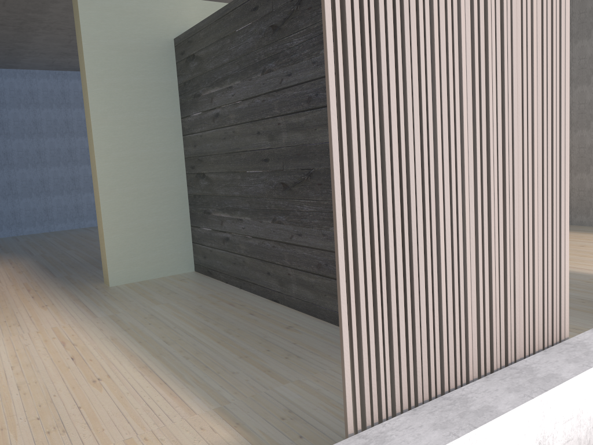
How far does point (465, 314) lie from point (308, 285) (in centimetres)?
169

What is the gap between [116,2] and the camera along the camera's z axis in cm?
435

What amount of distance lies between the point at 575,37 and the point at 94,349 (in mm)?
5945

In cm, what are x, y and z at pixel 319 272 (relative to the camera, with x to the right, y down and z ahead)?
(14, 31, 316)

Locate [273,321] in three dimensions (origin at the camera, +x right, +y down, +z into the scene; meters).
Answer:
(-0.15, 0.62, 3.24)

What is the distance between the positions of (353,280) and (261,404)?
1025 millimetres

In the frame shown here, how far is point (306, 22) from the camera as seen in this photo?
2.96 metres

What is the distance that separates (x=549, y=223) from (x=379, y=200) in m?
0.84

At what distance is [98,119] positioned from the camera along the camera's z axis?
171 inches

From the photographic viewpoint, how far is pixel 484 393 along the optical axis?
1.57 meters

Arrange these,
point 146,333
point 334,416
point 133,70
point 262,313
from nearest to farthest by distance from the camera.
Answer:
point 334,416, point 146,333, point 262,313, point 133,70

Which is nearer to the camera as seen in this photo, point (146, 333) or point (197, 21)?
point (146, 333)

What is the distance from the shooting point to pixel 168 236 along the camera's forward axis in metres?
4.74

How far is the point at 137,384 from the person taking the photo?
2.43m

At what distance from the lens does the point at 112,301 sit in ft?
13.1

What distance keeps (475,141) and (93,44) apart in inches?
145

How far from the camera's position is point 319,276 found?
3160 mm

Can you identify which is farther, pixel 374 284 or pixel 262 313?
pixel 262 313

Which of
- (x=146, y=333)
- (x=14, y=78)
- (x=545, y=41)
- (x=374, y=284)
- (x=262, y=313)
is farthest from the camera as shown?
(x=14, y=78)

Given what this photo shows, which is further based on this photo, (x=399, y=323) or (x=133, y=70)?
(x=133, y=70)

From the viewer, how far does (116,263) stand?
4499 mm

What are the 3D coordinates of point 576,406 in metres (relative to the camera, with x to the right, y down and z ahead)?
(0.91, 0.59, 1.66)

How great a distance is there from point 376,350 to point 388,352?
37mm
